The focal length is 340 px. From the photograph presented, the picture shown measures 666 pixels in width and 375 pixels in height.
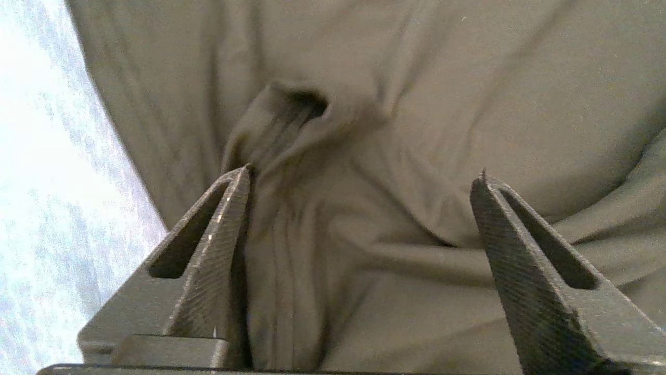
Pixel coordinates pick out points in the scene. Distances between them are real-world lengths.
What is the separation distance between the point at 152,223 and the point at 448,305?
0.467ft

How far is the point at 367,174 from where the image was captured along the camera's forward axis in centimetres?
17.2

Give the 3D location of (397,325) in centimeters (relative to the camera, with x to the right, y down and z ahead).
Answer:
(3.0, 6.2, 15.8)

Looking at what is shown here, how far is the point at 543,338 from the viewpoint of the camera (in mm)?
72

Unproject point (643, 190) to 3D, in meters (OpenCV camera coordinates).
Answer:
(0.193, -0.001, 0.209)

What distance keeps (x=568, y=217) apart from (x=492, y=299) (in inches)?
3.14

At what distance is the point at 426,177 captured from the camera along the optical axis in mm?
178

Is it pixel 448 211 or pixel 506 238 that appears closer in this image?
pixel 506 238

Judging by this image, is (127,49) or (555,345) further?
(127,49)

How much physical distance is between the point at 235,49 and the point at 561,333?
0.522 feet

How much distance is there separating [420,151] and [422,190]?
0.02 metres

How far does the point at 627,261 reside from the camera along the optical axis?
0.20 meters

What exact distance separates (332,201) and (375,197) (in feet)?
0.08

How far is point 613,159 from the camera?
0.727 feet

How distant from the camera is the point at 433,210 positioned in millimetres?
176

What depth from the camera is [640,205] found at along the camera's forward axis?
0.679ft

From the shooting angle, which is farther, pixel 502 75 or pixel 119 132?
pixel 502 75

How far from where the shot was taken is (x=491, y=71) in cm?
21.1

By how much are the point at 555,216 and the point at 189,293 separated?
216 millimetres

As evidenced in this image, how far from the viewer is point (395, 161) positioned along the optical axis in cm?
17.4

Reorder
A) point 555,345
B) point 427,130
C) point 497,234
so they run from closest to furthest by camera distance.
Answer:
1. point 555,345
2. point 497,234
3. point 427,130

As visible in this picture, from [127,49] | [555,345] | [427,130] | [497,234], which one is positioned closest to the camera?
[555,345]

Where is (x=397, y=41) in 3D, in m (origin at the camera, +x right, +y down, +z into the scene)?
(0.036, -0.085, 0.190)
